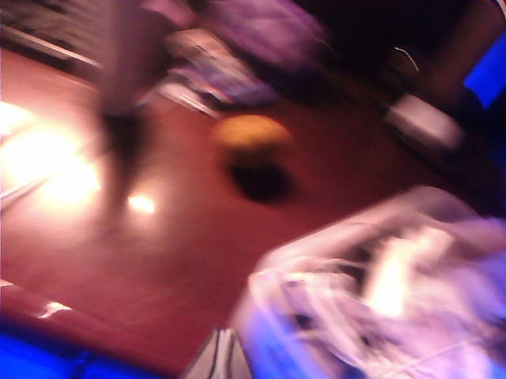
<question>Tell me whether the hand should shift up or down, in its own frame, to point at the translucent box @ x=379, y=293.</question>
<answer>Down.</answer>
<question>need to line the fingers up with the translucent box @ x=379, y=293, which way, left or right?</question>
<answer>Right.</answer>
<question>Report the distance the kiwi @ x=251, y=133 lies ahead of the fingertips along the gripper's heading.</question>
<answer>29.0 cm.</answer>
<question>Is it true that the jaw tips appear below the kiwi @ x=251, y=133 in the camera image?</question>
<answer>Yes.</answer>
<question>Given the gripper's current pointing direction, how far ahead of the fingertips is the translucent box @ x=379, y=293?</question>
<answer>13.5 cm.</answer>
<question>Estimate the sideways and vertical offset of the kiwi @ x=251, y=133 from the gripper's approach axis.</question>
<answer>Left 0.2 cm and down 4.9 cm.</answer>
